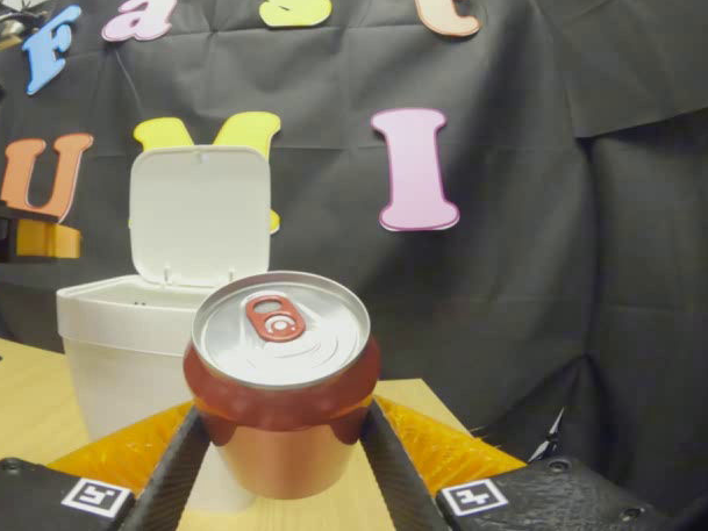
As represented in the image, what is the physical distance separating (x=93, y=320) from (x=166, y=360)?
0.08 meters

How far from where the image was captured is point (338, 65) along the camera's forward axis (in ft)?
2.47

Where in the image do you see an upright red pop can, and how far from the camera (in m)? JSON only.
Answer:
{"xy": [279, 334], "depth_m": 0.104}

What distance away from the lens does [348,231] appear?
75.3cm

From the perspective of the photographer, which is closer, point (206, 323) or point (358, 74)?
point (206, 323)

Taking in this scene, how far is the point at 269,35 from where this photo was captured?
0.74 metres

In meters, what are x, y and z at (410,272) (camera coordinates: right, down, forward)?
(0.118, 0.017, 0.760)

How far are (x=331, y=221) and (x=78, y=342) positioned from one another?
562 mm

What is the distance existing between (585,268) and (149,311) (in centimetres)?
85.8

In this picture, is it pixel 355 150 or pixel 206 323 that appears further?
pixel 355 150

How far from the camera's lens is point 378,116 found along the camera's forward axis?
740 mm

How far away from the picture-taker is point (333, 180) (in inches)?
29.72

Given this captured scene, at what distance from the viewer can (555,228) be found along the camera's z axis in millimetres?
750

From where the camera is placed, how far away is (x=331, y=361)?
0.10 metres

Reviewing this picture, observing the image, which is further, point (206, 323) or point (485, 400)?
point (485, 400)

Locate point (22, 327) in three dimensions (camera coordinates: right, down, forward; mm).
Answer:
(-865, 214, 687)

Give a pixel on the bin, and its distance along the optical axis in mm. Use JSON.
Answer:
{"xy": [121, 345], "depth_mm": 268}

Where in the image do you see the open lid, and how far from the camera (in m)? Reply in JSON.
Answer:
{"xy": [200, 212], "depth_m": 0.441}

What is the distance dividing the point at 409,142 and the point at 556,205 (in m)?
0.37

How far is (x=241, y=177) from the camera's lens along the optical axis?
43.5cm
